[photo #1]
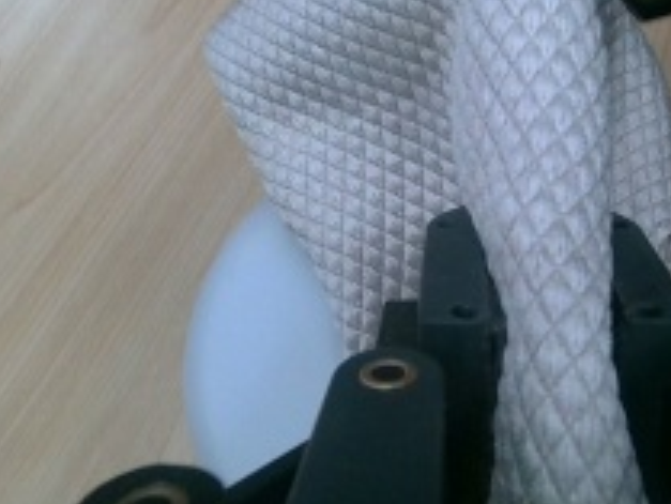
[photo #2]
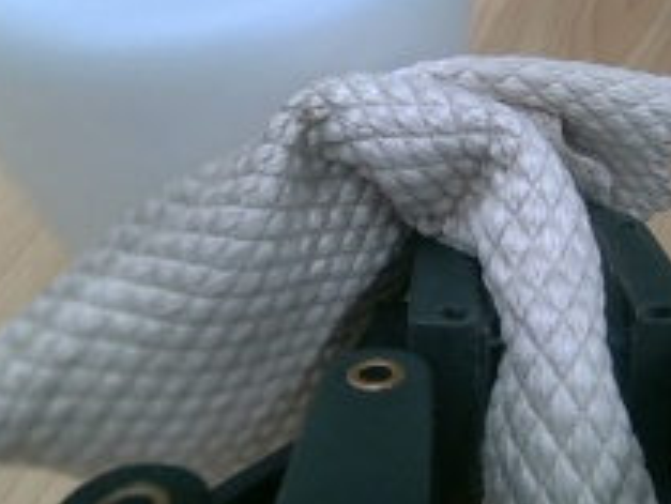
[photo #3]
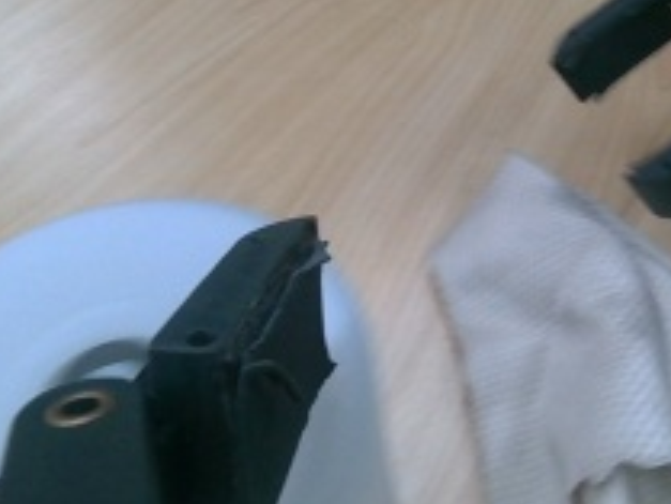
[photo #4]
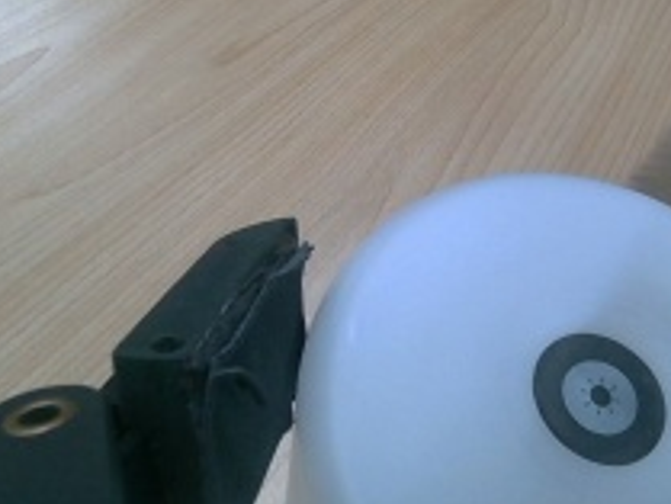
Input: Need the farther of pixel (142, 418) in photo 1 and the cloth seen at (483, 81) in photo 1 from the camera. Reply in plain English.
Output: Pixel (142, 418) in photo 1 is more distant.
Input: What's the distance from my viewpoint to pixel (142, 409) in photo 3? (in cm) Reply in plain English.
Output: Estimated at 7.1 centimeters.
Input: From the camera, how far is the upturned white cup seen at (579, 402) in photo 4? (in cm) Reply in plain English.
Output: I'd say 9.3 centimeters.
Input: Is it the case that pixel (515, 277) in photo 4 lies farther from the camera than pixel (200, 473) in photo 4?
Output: yep
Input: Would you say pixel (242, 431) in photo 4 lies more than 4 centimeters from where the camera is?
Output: yep
